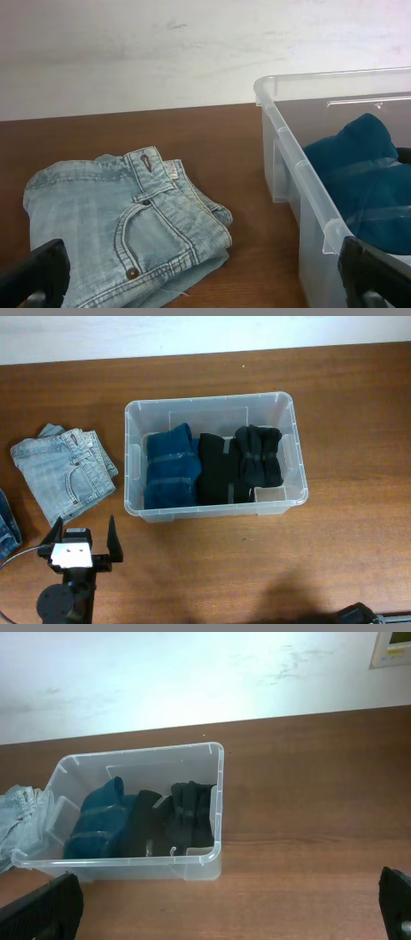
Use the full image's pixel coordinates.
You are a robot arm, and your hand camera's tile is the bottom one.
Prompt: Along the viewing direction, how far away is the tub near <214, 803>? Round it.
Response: 56 centimeters.

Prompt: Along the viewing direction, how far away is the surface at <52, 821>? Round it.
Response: 62 centimeters.

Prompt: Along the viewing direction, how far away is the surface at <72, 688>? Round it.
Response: 82 centimeters.

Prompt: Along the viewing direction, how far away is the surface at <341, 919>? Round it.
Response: 49 centimeters.

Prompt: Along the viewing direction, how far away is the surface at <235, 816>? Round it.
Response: 66 centimeters.

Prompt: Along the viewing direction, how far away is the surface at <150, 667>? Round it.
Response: 76 centimeters.

